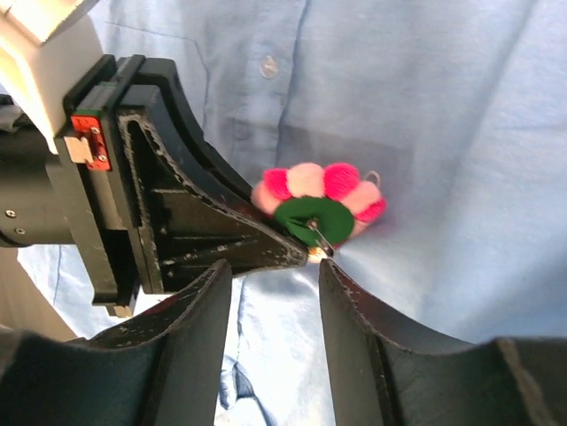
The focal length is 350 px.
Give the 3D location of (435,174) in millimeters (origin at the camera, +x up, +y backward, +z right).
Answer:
(20, -166, 73)

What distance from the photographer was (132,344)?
0.204 feet

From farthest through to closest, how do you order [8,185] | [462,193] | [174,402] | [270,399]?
[270,399] > [462,193] > [8,185] > [174,402]

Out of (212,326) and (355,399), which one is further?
(212,326)

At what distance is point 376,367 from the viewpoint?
6.1 centimetres

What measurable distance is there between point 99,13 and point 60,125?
0.200m

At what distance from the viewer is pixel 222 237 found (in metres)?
0.176

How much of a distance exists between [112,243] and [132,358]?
0.362 feet

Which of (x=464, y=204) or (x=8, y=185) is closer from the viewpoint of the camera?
(x=8, y=185)

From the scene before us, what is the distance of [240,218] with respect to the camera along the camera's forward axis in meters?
0.165

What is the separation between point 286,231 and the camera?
7.18 inches

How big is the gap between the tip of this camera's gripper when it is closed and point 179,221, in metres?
0.052

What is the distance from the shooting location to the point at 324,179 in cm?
16.3

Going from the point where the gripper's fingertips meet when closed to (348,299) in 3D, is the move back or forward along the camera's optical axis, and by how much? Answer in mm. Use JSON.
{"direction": "back", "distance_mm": 51}

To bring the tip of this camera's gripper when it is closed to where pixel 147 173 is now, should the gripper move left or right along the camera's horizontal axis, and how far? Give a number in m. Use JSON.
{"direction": "left", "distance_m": 0.050}

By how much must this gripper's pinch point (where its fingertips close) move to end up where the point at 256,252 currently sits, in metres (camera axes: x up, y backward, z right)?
(0.001, -0.034, -0.010)

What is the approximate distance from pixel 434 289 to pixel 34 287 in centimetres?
46.8

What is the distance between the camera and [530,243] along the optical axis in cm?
15.3

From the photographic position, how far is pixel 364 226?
18.2 centimetres

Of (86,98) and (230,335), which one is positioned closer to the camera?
(86,98)

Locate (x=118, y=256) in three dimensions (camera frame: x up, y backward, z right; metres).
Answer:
(-0.018, -0.151, -0.072)

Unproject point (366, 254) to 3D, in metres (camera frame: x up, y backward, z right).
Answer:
(-0.021, -0.193, 0.046)

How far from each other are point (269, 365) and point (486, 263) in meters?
0.152

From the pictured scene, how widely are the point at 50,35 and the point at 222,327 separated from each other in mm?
103

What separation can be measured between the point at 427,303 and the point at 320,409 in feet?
0.330

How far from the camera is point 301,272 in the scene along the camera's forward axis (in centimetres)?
21.2

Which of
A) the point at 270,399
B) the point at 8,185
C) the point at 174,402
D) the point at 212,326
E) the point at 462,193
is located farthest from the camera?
the point at 270,399
